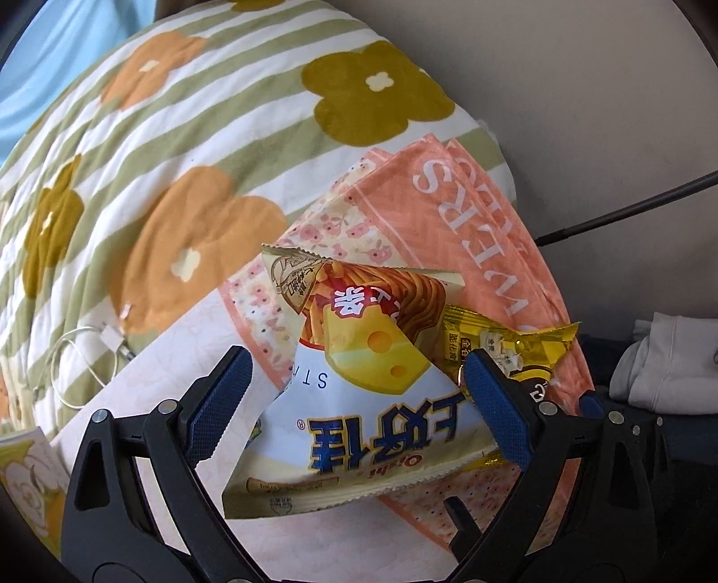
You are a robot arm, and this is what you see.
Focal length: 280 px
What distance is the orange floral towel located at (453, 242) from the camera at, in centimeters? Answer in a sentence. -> The range from the camera to the orange floral towel located at (453, 242) is 17.0 centimeters.
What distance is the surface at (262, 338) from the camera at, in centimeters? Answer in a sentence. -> The range from the camera to the surface at (262, 338) is 14.8 centimeters.
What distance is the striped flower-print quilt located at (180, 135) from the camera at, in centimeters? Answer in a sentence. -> The range from the camera to the striped flower-print quilt located at (180, 135) is 33.7 centimeters.
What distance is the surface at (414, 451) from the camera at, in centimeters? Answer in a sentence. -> The range from the camera to the surface at (414, 451) is 7.6 centimeters.
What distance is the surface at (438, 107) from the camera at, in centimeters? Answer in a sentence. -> The range from the camera to the surface at (438, 107) is 39.8 centimeters.
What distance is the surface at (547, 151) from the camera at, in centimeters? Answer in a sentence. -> The range from the camera to the surface at (547, 151) is 45.2 centimeters.
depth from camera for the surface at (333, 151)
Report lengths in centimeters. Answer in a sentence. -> In this image, the depth of the surface at (333, 151) is roughly 37.3 centimeters.
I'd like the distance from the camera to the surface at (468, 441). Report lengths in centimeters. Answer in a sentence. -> In camera coordinates, the surface at (468, 441) has a depth of 8.4 centimeters.
